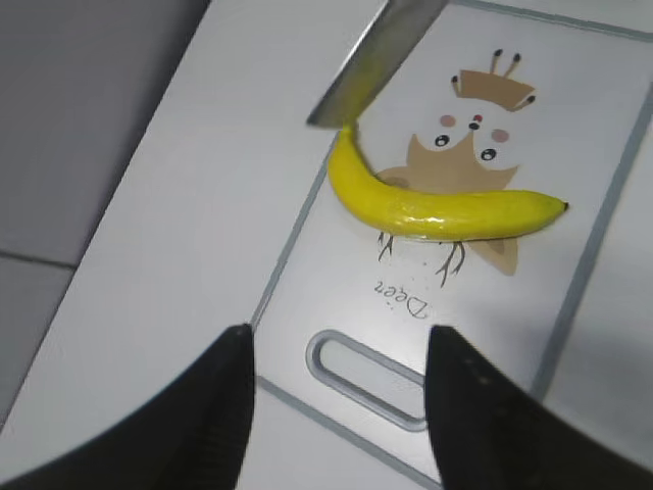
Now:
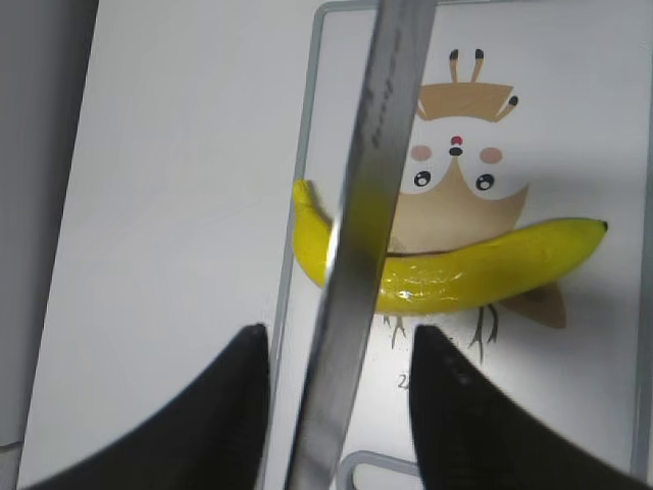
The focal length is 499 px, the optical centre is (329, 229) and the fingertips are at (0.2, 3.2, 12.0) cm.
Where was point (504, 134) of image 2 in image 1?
[516, 122]
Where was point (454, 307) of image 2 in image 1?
[434, 235]
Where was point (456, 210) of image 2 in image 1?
[460, 170]
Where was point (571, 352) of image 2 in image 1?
[512, 294]
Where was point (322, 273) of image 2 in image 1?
[346, 190]
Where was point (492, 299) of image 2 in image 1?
[464, 236]
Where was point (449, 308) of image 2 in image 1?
[430, 235]
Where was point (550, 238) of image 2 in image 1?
[518, 198]
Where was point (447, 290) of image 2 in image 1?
[432, 220]
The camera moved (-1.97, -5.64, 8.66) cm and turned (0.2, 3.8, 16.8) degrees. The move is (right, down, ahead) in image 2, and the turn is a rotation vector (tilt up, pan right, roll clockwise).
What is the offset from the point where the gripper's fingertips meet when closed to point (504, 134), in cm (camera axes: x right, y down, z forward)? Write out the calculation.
Match in image 1: (516, 122)
Lens distortion: small
Without the rotation = (516, 122) rotated by (-0.2, -3.8, -16.8) degrees = (442, 82)
Shift in x = 442 - 504 = -62 px
Pixels from centre = 442 - 329 = 113 px
Depth = (focal length · move right - pixels from centre · move ahead) / shift = (499 · (-1.97) - 113 · 8.66) / (-62) = (-983.03 - 978.58) / (-62) = -1961.61 / (-62) = 31.6 cm
Right of the camera = (x - centre x) · depth / focal length = (504 - 329) · 31.6 / 499 = 11.1 cm
Down from the camera = (y - centre y) · depth / focal length = (134 - 229) · 31.6 / 499 = -6.0 cm
From the fingertips = (right, down, depth) - fingertips = (11.1, -6.0, 31.6) - (0.2, 3.2, 12.0) = (10.9, -9.2, 19.6) cm
If I closed now, would that point be between the fingertips? no
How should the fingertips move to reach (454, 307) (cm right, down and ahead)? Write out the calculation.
Match in image 1: (434, 235)
Lens distortion: small
Without the rotation = (434, 235) rotated by (-0.2, -3.8, -16.8) degrees = (398, 211)
Shift in y = 211 - 307 = -96 px
Pixels from centre = 211 - 229 = -18 px
Depth = (focal length · move down - pixels from centre · move ahead) / shift = (499 · (-5.64) - (-18) · 8.66) / (-96) = (-2814.36 - (-155.88)) / (-96) = -2658.48 / (-96) = 27.7 cm
Right of the camera = (x - centre x) · depth / focal length = (454 - 329) · 27.7 / 499 = 6.9 cm
Down from the camera = (y - centre y) · depth / focal length = (307 - 229) · 27.7 / 499 = 4.3 cm
From the fingertips = (right, down, depth) - fingertips = (6.9, 4.3, 27.7) - (0.2, 3.2, 12.0) = (6.7, 1.1, 15.7) cm
If I closed now, would that point be between the fingertips? no
